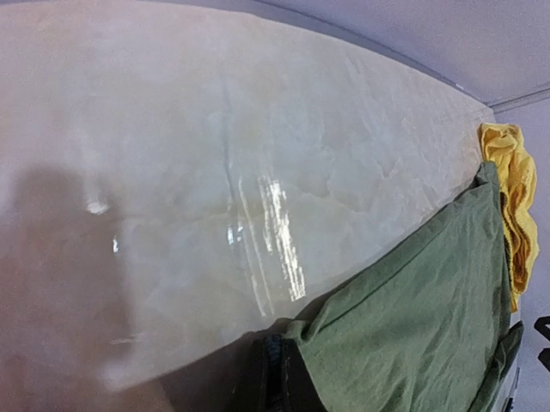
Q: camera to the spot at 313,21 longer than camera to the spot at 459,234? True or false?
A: False.
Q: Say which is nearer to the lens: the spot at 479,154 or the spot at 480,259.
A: spot at 480,259
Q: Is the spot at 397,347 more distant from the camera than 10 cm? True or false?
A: True.
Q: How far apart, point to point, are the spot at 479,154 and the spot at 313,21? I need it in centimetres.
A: 31.1
